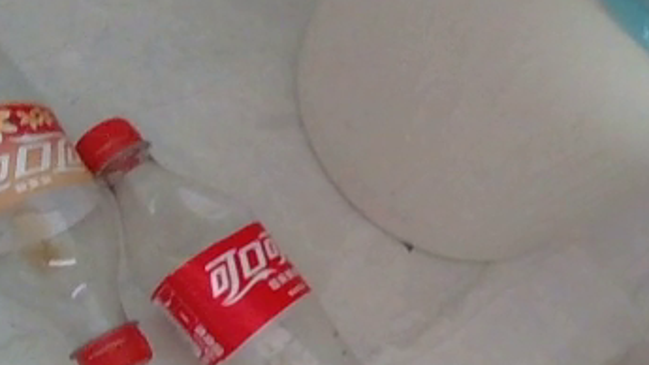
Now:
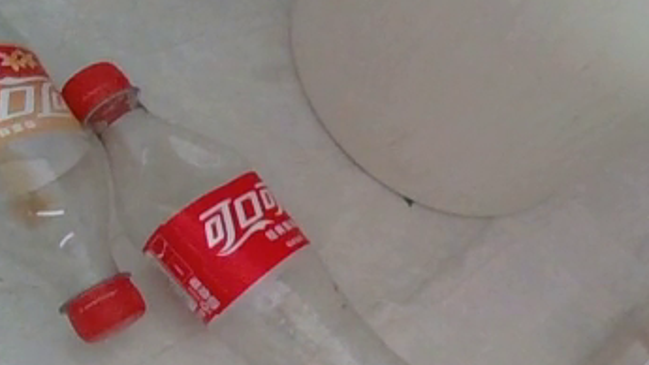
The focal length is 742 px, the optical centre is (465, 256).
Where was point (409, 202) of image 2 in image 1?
[409, 247]
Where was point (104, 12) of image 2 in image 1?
[118, 66]
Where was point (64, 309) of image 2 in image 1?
[74, 356]
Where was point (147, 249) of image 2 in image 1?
[155, 297]
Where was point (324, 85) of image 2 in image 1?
[327, 136]
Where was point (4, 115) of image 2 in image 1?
[22, 171]
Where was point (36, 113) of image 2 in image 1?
[52, 169]
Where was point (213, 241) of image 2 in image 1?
[218, 291]
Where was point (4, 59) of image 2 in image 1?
[23, 117]
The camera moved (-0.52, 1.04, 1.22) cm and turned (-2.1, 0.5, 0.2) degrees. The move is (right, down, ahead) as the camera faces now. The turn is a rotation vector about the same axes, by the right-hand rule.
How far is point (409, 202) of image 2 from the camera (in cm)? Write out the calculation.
Same point in image 1: (409, 247)
Lens distortion: small
Corrected for the turn = (409, 247) rotated by (2.1, -0.5, -0.2) degrees = (402, 220)
Shift in y = 220 - 202 = 18 px
Pixels from centre = 220 - 256 = -36 px
Depth = (focal length * move down - pixels from centre * move ahead) / shift = (742 * 1.04 - (-36) * 1.22) / 18 = (771.68 - (-43.92)) / 18 = 815.6 / 18 = 45.3 cm
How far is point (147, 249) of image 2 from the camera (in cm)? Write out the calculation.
Same point in image 1: (155, 297)
Lens distortion: small
Corrected for the turn = (155, 297) rotated by (2.1, -0.5, -0.2) degrees = (148, 271)
Shift in y = 271 - 249 = 22 px
Pixels from centre = 271 - 256 = 15 px
Depth = (focal length * move down - pixels from centre * move ahead) / shift = (742 * 1.04 - 15 * 1.22) / 22 = (771.68 - 18.3) / 22 = 753.38 / 22 = 34.2 cm
